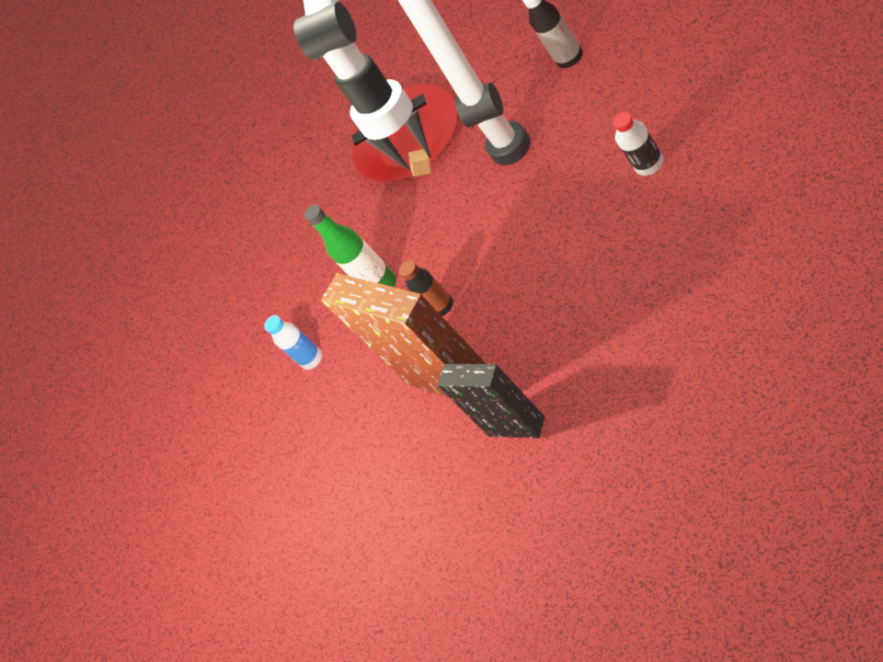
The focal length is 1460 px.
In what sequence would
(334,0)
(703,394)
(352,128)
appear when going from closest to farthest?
(334,0), (703,394), (352,128)

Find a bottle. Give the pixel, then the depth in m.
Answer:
(293, 343), 2.506 m

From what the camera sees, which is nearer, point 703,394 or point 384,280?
point 703,394

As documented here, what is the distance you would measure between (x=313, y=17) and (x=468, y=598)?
2.852ft

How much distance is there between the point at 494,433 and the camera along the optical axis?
7.480 feet

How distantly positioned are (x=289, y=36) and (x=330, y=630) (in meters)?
1.384

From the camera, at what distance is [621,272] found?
2.338 m

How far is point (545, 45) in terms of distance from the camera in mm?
2600

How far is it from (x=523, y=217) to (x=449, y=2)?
0.617 metres

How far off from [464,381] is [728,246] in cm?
47.2

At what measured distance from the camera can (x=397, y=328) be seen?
2.163 meters

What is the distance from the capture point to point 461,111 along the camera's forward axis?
2489 mm

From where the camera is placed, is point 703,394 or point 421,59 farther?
point 421,59

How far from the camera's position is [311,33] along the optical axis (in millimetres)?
1959

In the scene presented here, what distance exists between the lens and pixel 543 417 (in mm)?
2259

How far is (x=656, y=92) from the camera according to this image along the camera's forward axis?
250.2 centimetres

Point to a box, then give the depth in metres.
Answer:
(399, 329), 2.163 metres

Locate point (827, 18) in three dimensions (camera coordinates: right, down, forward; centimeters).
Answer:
(63.5, -51.4, 240.0)

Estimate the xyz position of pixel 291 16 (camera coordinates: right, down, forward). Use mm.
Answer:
(-323, -676, 3130)
